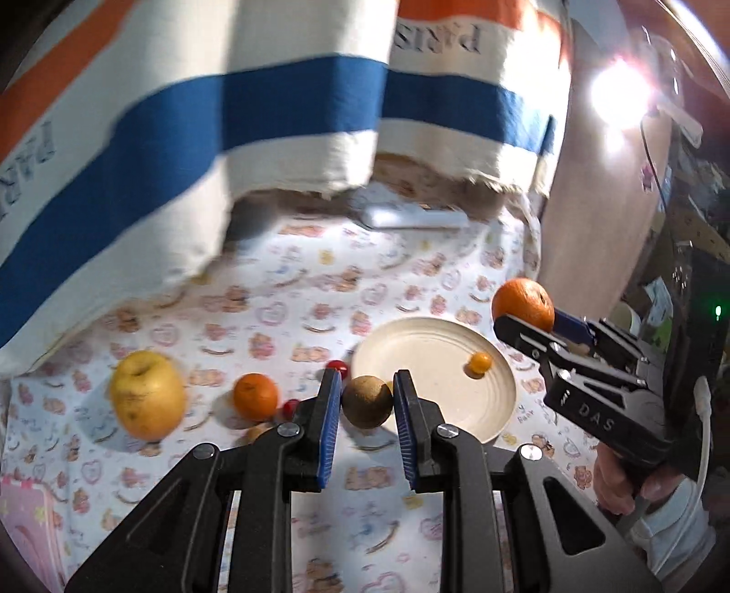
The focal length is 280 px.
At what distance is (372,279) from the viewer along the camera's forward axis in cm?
34.9

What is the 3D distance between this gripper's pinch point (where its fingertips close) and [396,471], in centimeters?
15.9

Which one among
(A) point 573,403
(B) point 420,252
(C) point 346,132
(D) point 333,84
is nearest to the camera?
(A) point 573,403

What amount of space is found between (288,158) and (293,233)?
0.320 feet

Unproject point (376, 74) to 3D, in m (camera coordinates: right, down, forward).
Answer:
(0.010, -0.178, 0.162)

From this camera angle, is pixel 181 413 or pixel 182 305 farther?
pixel 182 305

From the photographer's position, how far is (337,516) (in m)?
0.189

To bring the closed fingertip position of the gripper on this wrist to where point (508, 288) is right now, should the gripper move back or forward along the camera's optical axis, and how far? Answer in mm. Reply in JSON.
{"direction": "forward", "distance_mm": 45}

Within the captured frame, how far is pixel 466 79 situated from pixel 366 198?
0.215 metres

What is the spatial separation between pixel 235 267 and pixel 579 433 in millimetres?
453

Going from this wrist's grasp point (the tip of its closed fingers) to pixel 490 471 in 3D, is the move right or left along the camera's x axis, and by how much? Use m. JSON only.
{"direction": "right", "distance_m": 0.034}

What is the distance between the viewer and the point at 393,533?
178mm

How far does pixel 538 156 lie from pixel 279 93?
12.63 inches

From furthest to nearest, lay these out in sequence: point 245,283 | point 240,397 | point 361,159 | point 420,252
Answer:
point 420,252
point 245,283
point 240,397
point 361,159

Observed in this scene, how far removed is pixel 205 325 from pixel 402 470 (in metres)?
0.256

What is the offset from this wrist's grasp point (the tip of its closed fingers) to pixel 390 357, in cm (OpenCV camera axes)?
(3.3, 3.0, 20.7)

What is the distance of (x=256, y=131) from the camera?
0.176 meters

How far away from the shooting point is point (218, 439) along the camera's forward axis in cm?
23.1

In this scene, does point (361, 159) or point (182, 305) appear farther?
point (182, 305)

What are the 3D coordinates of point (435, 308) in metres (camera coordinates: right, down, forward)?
(0.112, 0.006, 0.427)

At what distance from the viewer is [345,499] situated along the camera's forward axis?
0.202m

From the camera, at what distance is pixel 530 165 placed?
27.2 cm

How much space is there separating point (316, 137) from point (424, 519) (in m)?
0.323

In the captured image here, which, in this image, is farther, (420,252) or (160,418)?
(420,252)

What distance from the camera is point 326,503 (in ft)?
0.646

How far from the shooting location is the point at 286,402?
0.261 meters

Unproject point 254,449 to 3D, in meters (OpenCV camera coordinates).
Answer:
(-0.029, 0.038, 0.063)
